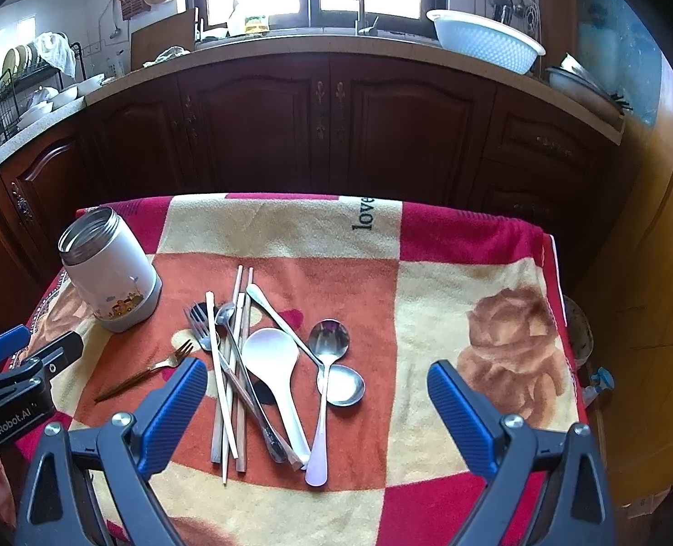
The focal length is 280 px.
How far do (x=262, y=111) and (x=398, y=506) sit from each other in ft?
2.573

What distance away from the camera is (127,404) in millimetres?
204

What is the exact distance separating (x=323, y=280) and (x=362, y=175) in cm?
48.4

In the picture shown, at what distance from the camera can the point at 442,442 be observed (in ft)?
0.673

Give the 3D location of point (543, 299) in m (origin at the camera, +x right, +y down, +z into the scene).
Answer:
(0.276, 0.032, 0.294)

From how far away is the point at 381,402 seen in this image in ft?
0.765

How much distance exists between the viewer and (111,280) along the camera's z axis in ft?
0.741

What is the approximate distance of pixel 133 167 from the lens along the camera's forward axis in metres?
0.704

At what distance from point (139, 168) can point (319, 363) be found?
89.3cm

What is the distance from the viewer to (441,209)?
1.188 feet

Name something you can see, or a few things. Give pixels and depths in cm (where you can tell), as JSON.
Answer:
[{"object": "dark fork", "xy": [197, 320], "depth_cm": 28.6}, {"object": "white basin", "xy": [487, 40]}, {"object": "white rice spoon", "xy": [277, 372], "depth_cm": 24.4}, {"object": "brown handle", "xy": [145, 374], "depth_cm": 23.1}]

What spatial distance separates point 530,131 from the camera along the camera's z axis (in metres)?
0.546

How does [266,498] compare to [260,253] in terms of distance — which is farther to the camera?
[260,253]

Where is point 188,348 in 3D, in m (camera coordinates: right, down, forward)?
(-0.157, 0.081, 0.261)

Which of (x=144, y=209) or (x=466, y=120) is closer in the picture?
(x=144, y=209)

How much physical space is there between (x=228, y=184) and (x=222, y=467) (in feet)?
2.502

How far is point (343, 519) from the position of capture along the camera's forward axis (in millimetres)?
158

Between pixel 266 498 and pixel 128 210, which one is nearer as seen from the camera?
pixel 266 498
